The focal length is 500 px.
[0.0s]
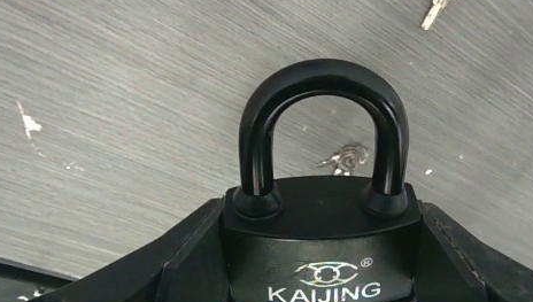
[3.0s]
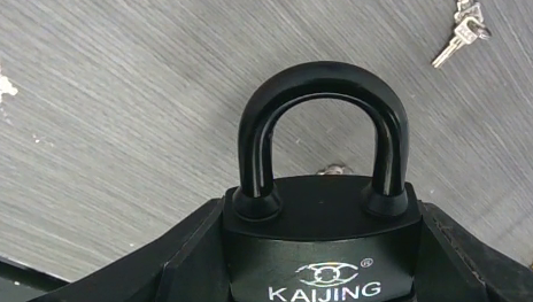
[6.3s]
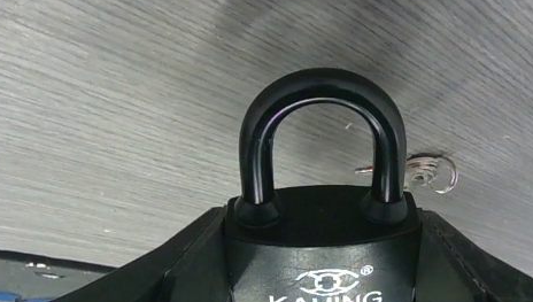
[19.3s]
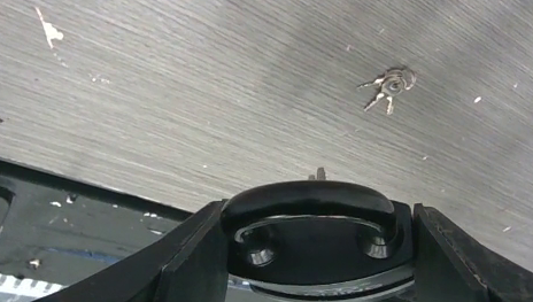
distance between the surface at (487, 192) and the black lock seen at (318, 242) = 33.8 cm
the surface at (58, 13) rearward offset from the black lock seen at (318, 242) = 13.2 cm
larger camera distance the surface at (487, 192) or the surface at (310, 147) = the surface at (487, 192)
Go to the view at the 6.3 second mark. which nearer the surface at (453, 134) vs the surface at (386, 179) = the surface at (386, 179)
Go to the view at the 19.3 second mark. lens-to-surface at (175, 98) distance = 31.8 cm
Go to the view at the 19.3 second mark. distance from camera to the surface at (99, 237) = 39.3 cm
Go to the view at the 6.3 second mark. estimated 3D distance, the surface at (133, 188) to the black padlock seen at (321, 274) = 10.6 cm
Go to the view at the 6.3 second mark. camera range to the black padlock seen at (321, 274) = 12.1 cm
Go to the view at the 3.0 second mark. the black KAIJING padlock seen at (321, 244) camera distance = 12.0 cm
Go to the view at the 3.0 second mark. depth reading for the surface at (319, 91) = 11.1 cm
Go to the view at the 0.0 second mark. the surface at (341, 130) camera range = 35.0 cm
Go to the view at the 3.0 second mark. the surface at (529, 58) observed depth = 34.3 cm
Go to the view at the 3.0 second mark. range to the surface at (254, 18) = 27.7 cm
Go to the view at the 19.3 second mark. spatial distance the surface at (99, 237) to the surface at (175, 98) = 14.2 cm
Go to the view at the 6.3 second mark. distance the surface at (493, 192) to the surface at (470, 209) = 2.0 cm
